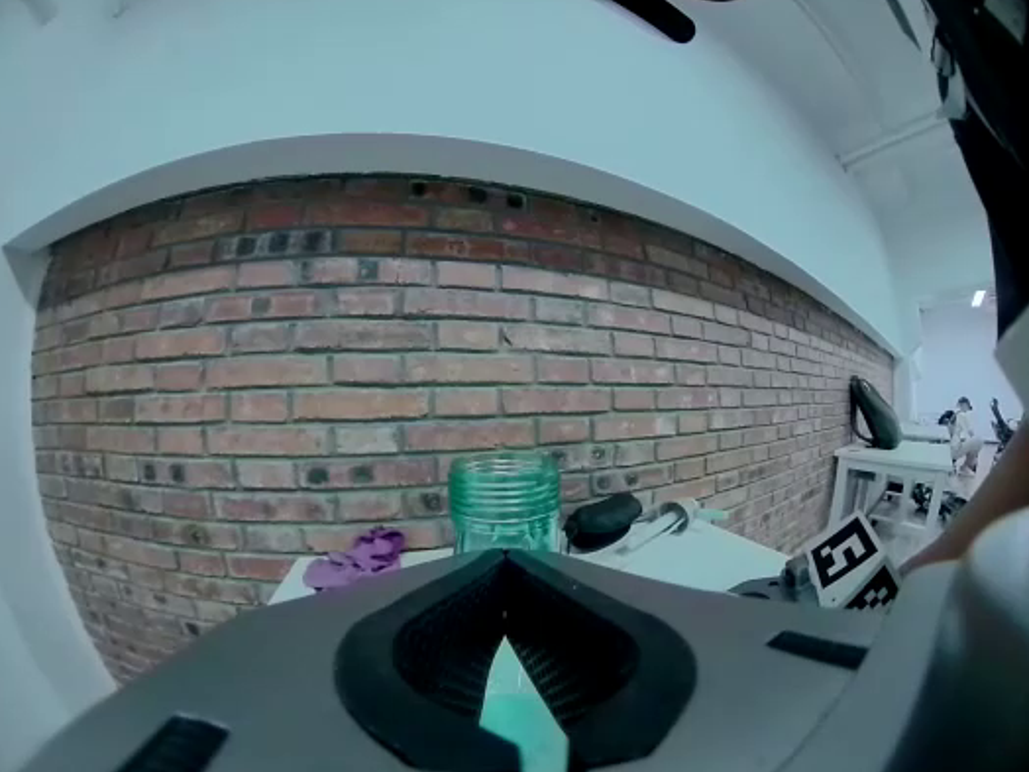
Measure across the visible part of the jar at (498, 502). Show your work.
Real span ≈ 5.7 cm
Edge pixels: (450, 502), (558, 502)
Apparent span = 558 - 450 = 108 px
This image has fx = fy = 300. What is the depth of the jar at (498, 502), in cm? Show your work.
Depth = focal length * real span / apparent span = 300 * 5.7 / 108 = 15.8 cm
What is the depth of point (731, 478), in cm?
72.1
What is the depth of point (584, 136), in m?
0.412
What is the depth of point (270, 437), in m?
0.428
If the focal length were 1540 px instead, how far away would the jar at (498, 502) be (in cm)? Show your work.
Depth = focal length * real span / apparent span = 1540 * 5.7 / 108 = 81.3 cm
